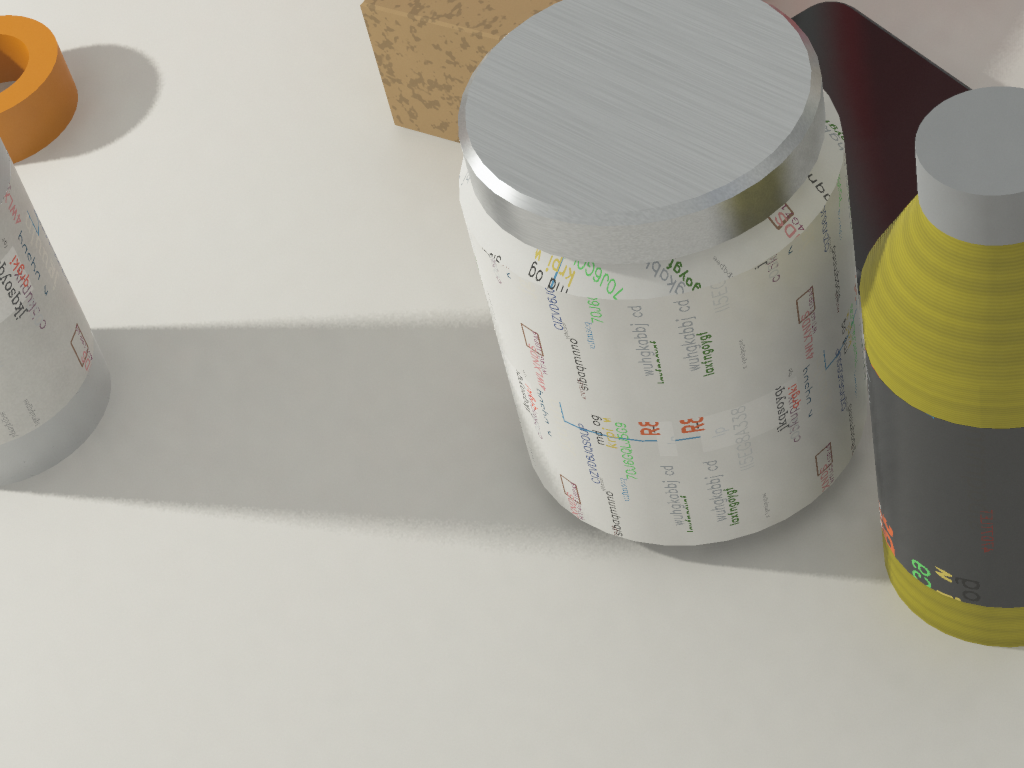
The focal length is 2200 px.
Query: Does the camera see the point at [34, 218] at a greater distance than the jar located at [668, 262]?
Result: yep
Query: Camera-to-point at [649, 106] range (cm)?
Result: 46.1
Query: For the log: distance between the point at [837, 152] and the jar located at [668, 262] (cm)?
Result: 4.8
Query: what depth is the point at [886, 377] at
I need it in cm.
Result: 44.3
